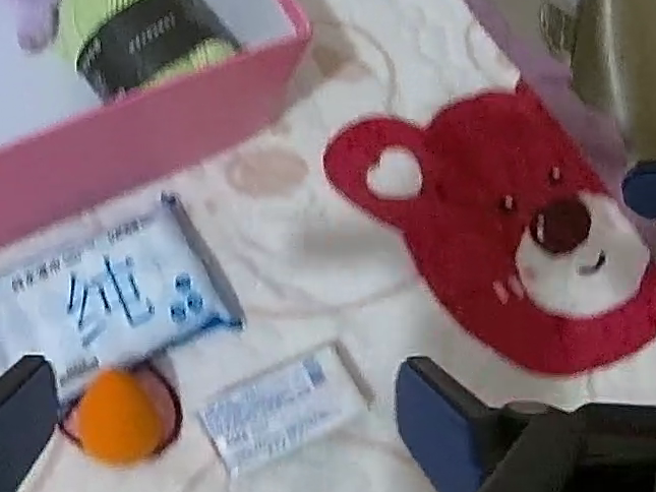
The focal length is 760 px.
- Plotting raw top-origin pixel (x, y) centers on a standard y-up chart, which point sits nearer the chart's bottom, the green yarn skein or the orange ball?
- The green yarn skein
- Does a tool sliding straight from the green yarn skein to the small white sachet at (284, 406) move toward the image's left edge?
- No
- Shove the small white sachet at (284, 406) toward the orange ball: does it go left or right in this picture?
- Left
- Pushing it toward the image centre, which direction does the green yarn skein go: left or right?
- Right
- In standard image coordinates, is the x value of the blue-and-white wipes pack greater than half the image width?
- No
